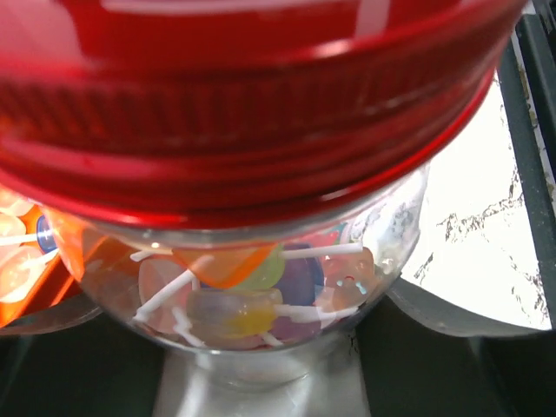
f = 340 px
> how far apart pixel (531, 230) and pixel (113, 389)
a. 4.9 cm b. 19.3 cm c. 9.7 cm
b. 19.3 cm
> Distance of pixel (492, 210) from the lens?
a. 63.3 cm b. 32.6 cm c. 16.8 cm d. 123.0 cm
c. 16.8 cm
> If you measured straight from pixel (533, 221) to pixel (492, 210) with a ruler, what would you get?
a. 4.3 cm b. 2.7 cm
b. 2.7 cm
> How much distance separates the camera from pixel (531, 230)?
a. 4.9 cm b. 9.1 cm c. 17.1 cm
c. 17.1 cm
> Quick check: how far is pixel (513, 239) from pixel (121, 320)?
a. 25.7 cm b. 11.1 cm c. 16.9 cm d. 39.0 cm
c. 16.9 cm
> Where along the depth axis is pixel (366, 373), counting from the camera?
a. 23.0 cm b. 3.0 cm c. 5.9 cm d. 11.6 cm
d. 11.6 cm
